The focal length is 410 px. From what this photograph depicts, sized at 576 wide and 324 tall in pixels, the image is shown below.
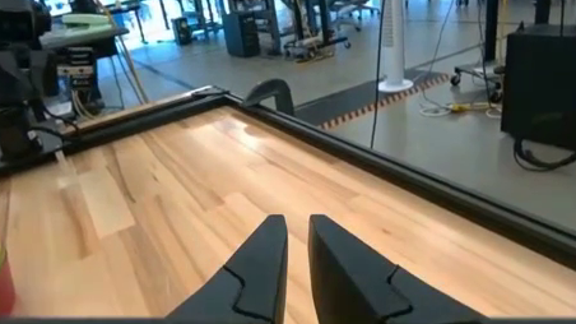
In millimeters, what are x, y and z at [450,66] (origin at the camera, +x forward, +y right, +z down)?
(3756, 1438, -845)

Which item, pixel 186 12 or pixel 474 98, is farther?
pixel 186 12

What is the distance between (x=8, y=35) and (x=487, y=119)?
2675 millimetres

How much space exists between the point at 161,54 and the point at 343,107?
10.168 ft

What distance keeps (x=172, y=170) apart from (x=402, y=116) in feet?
8.223

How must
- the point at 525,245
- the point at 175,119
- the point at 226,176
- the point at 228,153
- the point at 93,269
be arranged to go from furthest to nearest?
the point at 175,119, the point at 228,153, the point at 226,176, the point at 93,269, the point at 525,245

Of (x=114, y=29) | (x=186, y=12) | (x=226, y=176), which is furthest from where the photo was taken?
(x=186, y=12)

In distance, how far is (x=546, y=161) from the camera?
2.091m

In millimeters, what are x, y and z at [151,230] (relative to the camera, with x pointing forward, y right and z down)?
(442, -150, 74)

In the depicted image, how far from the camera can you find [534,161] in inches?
82.11

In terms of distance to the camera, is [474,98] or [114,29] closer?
[114,29]

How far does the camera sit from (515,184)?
1.951m

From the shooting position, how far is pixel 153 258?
395 millimetres

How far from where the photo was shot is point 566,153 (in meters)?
2.150

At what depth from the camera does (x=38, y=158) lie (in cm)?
65.5

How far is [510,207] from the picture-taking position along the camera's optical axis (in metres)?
0.373

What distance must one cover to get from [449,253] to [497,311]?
0.068m

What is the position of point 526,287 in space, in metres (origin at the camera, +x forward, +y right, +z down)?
(0.311, 0.174, 0.092)

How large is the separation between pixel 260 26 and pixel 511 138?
3331 mm

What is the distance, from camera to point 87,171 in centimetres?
61.3

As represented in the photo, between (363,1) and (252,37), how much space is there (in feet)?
4.549

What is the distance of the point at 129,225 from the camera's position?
456 mm

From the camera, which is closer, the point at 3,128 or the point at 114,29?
the point at 3,128
